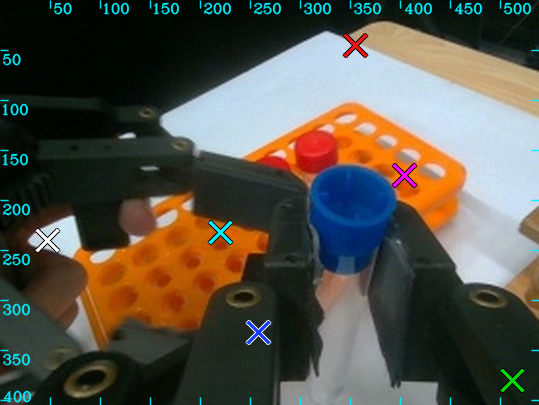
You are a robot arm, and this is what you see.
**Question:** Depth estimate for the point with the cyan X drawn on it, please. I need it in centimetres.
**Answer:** 27.3

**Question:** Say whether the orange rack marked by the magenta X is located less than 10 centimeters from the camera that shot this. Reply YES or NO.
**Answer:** NO.

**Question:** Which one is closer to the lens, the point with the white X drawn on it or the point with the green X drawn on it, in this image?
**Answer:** point with the green X drawn on it

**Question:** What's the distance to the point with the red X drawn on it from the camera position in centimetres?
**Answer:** 50.7

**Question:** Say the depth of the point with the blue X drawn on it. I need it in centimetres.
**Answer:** 6.1

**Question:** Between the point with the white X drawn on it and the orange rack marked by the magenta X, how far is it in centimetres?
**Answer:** 29.7

